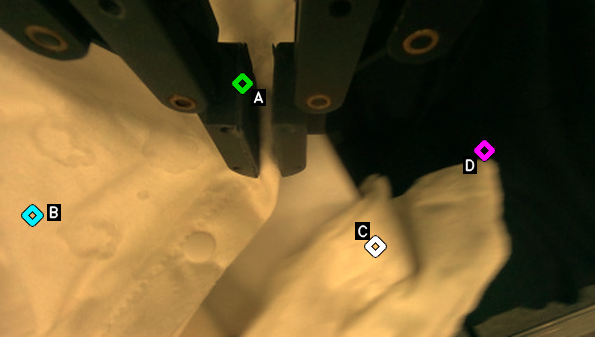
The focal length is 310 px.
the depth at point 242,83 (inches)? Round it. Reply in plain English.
3 in or so.
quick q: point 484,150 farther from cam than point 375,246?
Yes.
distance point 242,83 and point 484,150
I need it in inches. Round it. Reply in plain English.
My estimate is 8 in.
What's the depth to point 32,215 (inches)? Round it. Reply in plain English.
It's 4 in away.
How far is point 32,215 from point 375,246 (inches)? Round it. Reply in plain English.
Roughly 5 in.
